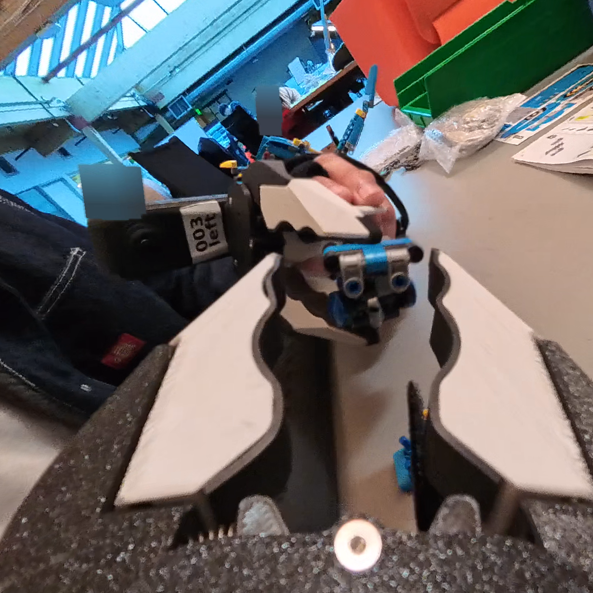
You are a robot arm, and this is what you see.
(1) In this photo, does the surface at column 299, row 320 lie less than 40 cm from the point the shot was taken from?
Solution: yes
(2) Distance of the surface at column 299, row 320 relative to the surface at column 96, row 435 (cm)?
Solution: A straight line from the surface at column 96, row 435 to the surface at column 299, row 320 would be 14.1 cm long.
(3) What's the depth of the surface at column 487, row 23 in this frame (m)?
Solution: The camera sees the surface at column 487, row 23 at a depth of 0.660 m.
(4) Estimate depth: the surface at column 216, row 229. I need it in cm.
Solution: The distance between the lens and the surface at column 216, row 229 is 29.0 cm.
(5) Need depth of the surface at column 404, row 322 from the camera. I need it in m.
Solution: Seen from the camera, the surface at column 404, row 322 lies at a depth of 0.315 m.
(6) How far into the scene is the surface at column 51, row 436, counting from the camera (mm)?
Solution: Looking through the camera, the surface at column 51, row 436 is about 363 mm away.
